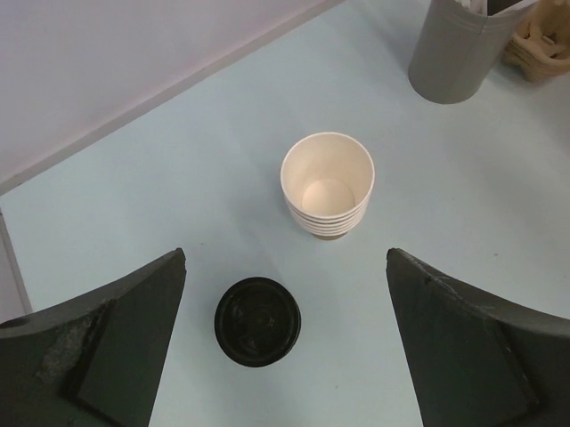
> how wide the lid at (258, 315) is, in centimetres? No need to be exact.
9
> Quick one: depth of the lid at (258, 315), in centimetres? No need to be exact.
38
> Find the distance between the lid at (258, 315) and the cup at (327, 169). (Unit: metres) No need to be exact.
0.18
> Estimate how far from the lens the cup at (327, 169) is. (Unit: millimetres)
397
